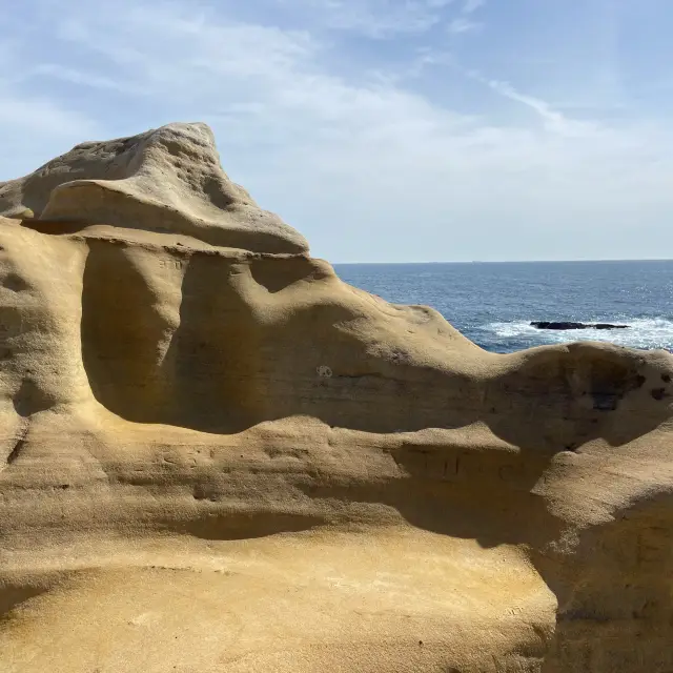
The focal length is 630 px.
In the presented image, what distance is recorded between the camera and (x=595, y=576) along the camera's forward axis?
6.96 m

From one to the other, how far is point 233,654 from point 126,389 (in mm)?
3620

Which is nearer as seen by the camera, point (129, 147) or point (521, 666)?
point (521, 666)

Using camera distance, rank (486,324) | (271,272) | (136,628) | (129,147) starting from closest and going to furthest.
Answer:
(136,628) → (271,272) → (129,147) → (486,324)

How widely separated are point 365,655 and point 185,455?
122 inches

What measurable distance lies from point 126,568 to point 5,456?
6.03ft

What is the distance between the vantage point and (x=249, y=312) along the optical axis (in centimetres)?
862

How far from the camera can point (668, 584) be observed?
690 centimetres

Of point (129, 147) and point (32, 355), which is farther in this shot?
point (129, 147)

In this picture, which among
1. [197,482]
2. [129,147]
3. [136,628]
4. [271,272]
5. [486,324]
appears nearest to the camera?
[136,628]

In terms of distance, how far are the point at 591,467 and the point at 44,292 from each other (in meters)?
6.93

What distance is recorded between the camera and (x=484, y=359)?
8.65 m

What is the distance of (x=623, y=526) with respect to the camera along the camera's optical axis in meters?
7.01

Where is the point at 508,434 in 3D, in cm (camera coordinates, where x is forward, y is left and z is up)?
(813, -223, -127)

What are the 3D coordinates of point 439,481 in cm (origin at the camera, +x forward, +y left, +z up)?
(810, -132, -187)

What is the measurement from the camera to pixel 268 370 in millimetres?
8555

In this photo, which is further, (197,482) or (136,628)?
(197,482)

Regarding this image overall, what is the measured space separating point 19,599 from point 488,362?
6.21 meters

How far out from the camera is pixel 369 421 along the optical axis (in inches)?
330

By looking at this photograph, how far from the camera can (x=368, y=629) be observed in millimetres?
6324

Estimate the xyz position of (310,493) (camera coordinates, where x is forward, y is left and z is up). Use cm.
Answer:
(780, 32, -196)

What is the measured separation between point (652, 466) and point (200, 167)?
8087 mm

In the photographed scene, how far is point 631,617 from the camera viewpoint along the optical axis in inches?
272
